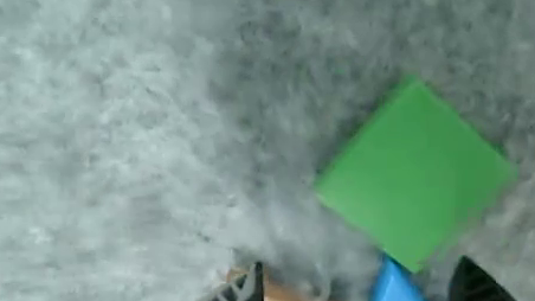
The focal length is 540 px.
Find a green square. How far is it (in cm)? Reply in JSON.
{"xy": [416, 174], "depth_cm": 13.7}
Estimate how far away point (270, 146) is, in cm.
13.8
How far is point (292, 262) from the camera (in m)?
0.151
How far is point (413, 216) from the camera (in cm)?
14.0
